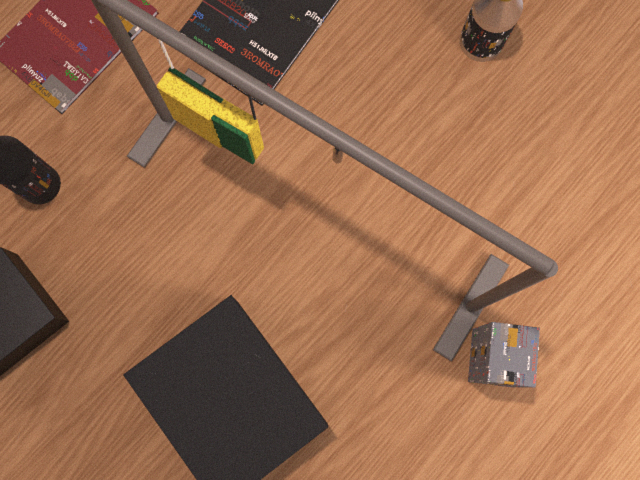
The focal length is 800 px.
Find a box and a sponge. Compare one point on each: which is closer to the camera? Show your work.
Box: at (504, 355), depth ≈ 99.3 cm
Sponge: at (190, 104), depth ≈ 88.7 cm
Depths: 88.7 < 99.3
Answer: sponge
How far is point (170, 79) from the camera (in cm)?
89.1
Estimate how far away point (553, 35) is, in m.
1.208
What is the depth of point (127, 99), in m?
1.188
